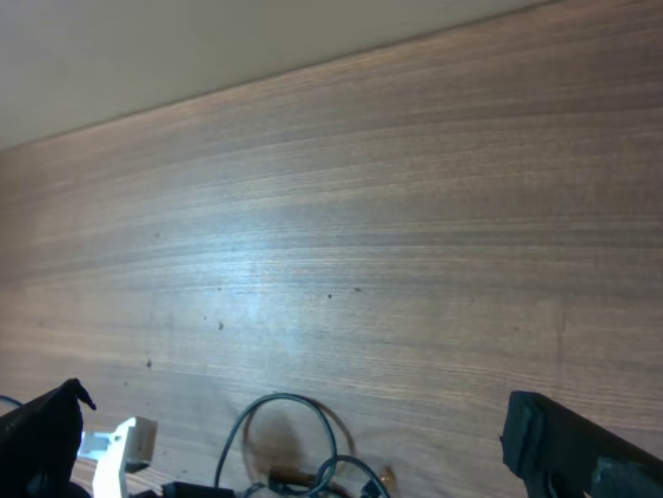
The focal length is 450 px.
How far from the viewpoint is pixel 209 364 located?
538mm

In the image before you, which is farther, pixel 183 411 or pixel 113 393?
pixel 113 393

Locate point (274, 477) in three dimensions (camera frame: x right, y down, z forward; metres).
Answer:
(-0.062, 0.245, 0.474)

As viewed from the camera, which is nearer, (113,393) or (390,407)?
(390,407)

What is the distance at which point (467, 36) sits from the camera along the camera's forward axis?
0.479m

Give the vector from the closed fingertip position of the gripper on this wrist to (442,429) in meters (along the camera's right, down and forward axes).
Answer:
(0.108, 0.130, 0.322)

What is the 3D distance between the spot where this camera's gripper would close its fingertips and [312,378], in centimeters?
39.7

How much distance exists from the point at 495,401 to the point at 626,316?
126 mm

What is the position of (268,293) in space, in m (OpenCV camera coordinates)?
(-0.074, 0.052, 0.520)

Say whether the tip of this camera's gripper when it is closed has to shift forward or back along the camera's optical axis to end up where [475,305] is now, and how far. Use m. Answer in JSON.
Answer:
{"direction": "forward", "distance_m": 0.331}

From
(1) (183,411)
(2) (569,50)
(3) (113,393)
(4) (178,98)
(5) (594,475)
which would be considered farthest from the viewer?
(4) (178,98)

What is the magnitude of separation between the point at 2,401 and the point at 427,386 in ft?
2.295

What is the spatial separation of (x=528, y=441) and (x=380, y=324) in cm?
36.9

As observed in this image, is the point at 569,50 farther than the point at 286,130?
No

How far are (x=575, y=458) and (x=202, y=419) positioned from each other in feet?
1.698

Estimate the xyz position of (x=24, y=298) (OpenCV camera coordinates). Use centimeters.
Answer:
(-52.3, 8.4, 72.1)

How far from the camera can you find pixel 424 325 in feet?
1.445

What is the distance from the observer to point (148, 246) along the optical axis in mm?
619

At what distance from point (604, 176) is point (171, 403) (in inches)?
20.74

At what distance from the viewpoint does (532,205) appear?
1.382ft

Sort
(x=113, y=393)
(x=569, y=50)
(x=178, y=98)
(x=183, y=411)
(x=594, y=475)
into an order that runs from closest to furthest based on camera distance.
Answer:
(x=594, y=475), (x=569, y=50), (x=183, y=411), (x=113, y=393), (x=178, y=98)

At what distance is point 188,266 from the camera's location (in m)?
0.580

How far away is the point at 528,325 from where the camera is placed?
0.404 meters

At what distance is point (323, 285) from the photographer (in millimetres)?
493

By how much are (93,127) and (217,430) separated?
0.542 meters

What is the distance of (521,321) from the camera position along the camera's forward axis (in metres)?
0.407

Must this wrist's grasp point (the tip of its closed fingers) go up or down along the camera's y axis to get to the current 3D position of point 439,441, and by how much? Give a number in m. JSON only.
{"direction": "down", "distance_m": 0.141}
